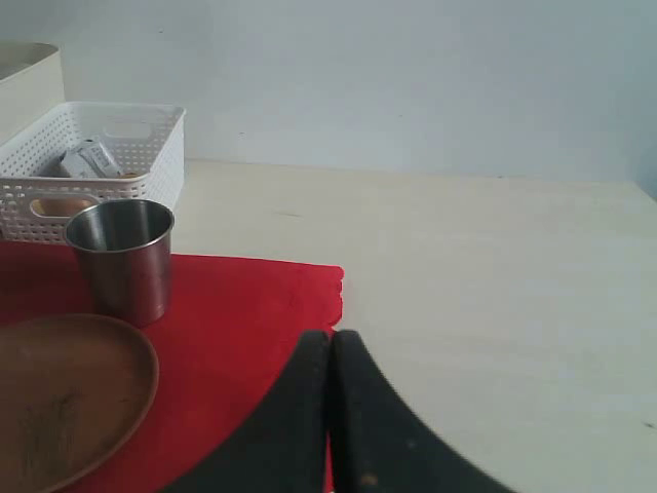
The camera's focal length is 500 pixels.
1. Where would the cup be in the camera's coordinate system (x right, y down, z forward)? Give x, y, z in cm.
(-17.0, 1.1, 41.8)
